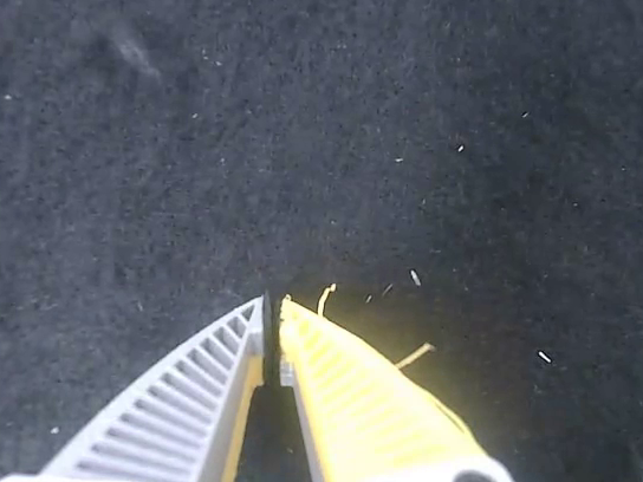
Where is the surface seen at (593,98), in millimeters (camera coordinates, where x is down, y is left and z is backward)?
(-37, -71, -140)

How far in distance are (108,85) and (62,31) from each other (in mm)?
16

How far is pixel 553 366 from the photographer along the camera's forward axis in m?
0.14

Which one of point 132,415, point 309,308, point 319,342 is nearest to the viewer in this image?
point 132,415

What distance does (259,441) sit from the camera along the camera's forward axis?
0.13 metres

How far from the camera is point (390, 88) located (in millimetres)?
135

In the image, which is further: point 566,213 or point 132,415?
point 566,213

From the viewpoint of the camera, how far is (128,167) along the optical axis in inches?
5.02

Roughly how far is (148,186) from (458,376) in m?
0.09

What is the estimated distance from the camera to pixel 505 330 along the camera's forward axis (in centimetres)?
13.7

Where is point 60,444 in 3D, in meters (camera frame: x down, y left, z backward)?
(0.047, 0.060, -0.125)

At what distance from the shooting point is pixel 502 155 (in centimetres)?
13.8

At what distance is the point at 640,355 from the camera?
140 mm

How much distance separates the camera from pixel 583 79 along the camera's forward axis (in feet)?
0.46

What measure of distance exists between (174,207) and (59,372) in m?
0.05

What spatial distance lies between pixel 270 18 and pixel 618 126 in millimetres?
94

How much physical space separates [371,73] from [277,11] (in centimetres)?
2.8

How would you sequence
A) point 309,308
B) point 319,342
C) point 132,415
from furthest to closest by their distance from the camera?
point 309,308
point 319,342
point 132,415

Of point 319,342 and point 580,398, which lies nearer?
point 319,342

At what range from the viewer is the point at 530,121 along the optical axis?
13.8 centimetres

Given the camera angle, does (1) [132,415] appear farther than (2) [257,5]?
No

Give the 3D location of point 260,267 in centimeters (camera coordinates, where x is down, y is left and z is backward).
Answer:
(0.6, 1.5, -13.0)
